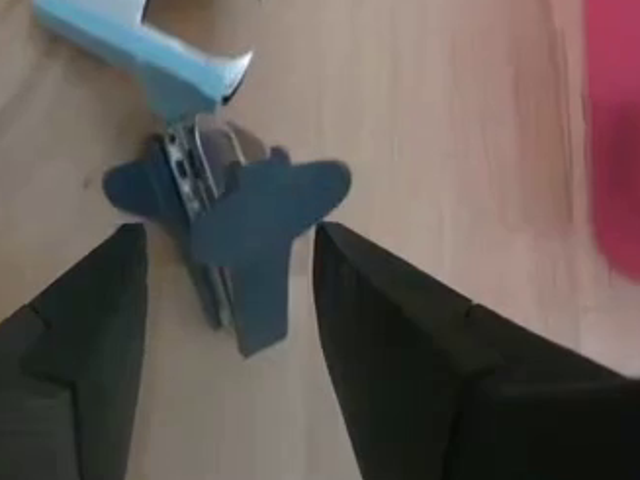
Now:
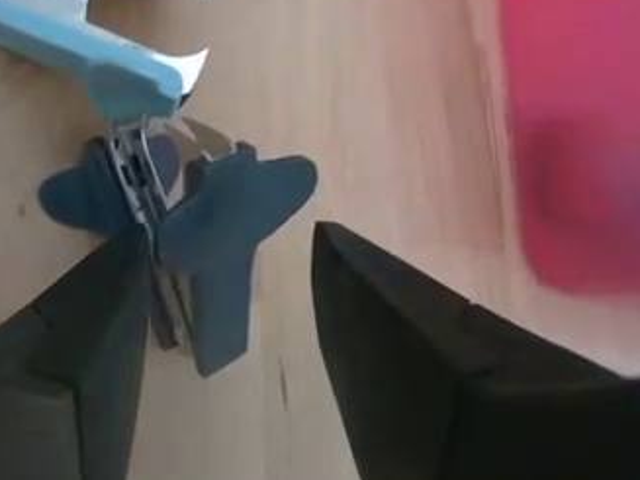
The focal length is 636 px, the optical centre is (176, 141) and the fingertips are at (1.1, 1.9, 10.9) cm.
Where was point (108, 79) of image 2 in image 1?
[157, 80]
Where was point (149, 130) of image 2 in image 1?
[201, 125]
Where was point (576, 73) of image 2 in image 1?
out of view
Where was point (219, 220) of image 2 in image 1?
[251, 219]
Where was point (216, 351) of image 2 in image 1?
[253, 336]
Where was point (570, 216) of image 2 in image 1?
out of view
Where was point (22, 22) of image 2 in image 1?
[85, 22]
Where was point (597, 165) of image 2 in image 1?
out of view
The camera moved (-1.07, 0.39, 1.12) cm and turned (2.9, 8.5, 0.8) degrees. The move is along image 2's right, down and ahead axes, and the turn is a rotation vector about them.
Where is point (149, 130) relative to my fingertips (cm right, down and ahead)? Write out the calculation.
In image 1: (201, 125)
Lens distortion: small
Without the rotation = (201, 125) rotated by (-2.9, -8.5, -0.8) degrees = (106, 158)
Parallax in x = 106 − 149 = -43 px
Pixels from centre = 106 − 176 = -70 px
Depth = (focal length × move right − pixels from centre × move ahead) / parallax = (636 × (-1.07) − (-70) × 1.12) / (-43) = (-680.52 − (-78.4)) / (-43) = -602.12 / (-43) = 14.0 cm
Right of the camera = (x − centre x) × depth / focal length = (149 − 176) × 14.0 / 636 = -0.6 cm
Down from the camera = (y − centre y) × depth / focal length = (130 − 141) × 14.0 / 636 = -0.2 cm
Offset = (right, down, depth) − fingertips = (-0.6, -0.2, 14.0) − (1.1, 1.9, 10.9) = (-1.7, -2.1, 3.1) cm
Would closing now pinch that exact spot? no
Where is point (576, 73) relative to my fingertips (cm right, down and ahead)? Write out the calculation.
In image 1: out of view, so can't triangulate
Depth ≈ 19.8 cm
Right of the camera = (x − centre x) × depth / focal length = (576 − 176) × 19.8 / 636 = 12.5 cm
Down from the camera = (y − centre y) × depth / focal length = (73 − 141) × 19.8 / 636 = -2.1 cm
Offset = (right, down, depth) − fingertips = (12.5, -2.1, 19.8) − (1.1, 1.9, 10.9) = (11.4, -4.0, 8.9) cm
Would closing now pinch that exact spot? no
